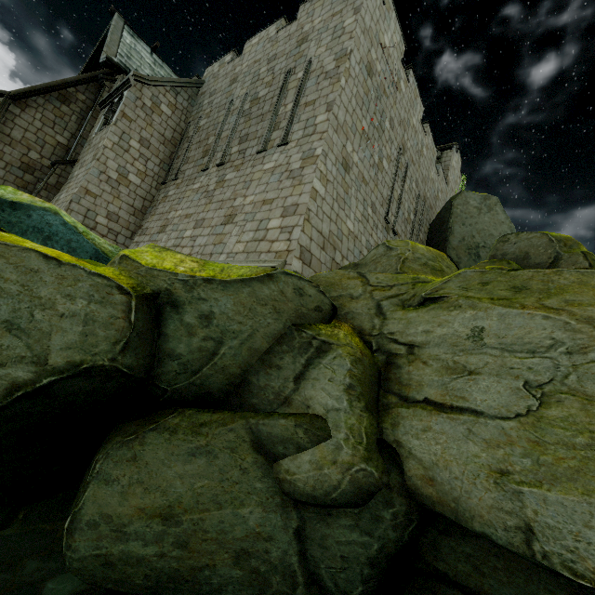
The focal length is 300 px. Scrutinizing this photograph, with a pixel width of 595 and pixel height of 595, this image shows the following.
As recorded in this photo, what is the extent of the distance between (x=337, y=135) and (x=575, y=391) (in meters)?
8.71

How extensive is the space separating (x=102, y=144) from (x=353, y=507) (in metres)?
15.4

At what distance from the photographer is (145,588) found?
283cm

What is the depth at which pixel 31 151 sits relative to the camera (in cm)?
1359

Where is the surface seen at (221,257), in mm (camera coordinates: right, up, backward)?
(-2057, 1098, -8078)

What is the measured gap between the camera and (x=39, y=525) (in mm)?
4758

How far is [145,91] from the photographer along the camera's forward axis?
44.1 ft

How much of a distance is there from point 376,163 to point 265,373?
10054 mm

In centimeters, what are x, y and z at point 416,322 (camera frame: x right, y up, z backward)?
(155, -32, -386)

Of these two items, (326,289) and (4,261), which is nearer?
(4,261)

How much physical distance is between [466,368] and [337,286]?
2.31 meters

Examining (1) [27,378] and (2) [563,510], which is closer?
(2) [563,510]

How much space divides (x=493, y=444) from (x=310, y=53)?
41.5ft

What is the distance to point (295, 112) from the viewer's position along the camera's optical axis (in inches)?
391

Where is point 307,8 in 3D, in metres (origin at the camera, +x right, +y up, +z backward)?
(0.38, 11.33, -11.67)

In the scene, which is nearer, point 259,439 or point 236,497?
point 236,497

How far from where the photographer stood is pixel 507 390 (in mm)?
2717

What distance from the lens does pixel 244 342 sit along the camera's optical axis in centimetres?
378

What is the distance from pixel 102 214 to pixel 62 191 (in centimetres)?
330

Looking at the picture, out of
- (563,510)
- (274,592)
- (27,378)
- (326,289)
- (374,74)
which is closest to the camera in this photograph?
(563,510)

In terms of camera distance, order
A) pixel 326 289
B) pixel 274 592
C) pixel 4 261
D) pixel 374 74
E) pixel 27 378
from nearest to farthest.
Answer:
pixel 27 378, pixel 4 261, pixel 274 592, pixel 326 289, pixel 374 74

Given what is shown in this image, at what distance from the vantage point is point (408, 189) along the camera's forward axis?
555 inches

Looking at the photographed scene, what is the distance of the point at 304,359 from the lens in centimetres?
386
